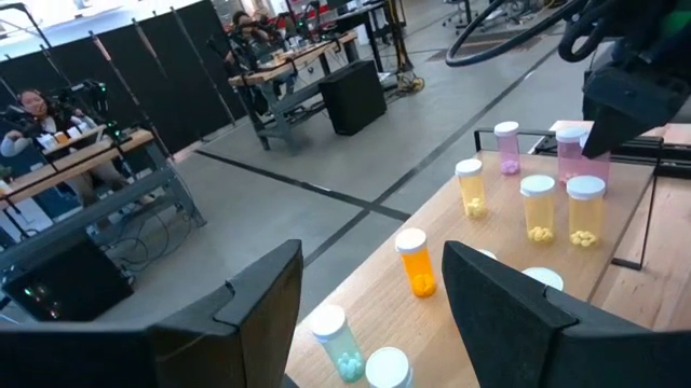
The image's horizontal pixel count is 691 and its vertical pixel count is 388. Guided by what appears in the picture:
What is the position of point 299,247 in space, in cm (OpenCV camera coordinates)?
(-1.4, 1.4, 9.9)

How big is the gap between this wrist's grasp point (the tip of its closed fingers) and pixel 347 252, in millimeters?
1858

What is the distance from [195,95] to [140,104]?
64.3cm

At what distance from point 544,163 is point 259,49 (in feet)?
11.519

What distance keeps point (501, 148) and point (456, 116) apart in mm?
2700

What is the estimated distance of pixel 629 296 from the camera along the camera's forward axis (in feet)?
1.309

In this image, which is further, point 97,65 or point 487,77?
point 97,65

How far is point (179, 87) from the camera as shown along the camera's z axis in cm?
428.9

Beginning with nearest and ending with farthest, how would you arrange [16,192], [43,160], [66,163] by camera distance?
[16,192] < [66,163] < [43,160]

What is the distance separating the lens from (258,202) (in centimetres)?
280.6

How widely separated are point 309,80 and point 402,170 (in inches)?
76.29

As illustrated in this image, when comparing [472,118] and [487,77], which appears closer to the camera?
[472,118]

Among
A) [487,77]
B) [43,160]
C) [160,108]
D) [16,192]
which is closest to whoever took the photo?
[16,192]

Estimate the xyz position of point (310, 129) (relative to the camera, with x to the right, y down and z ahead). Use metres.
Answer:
(-0.409, -0.735, 3.845)

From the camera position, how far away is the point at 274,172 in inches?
125.34

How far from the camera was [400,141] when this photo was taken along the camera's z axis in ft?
9.499

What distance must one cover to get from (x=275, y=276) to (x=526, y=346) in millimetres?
53

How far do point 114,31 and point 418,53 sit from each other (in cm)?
375.2

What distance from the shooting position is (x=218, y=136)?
15.881 ft

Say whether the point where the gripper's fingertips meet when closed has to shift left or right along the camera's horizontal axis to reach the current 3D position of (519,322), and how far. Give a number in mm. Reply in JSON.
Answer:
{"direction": "right", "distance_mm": 24}

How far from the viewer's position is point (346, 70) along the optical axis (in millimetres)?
3260

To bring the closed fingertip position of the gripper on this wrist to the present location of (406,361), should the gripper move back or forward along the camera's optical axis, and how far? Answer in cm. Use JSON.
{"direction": "forward", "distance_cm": 9.0}

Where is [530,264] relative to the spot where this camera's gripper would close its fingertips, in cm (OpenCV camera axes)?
(14.8, 4.0, 19.2)

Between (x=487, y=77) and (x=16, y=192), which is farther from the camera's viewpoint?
(x=487, y=77)

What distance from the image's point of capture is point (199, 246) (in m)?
2.534

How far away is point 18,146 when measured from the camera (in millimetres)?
2487

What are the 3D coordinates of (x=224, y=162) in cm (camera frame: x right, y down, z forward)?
(-139.1, -38.9, 393.1)
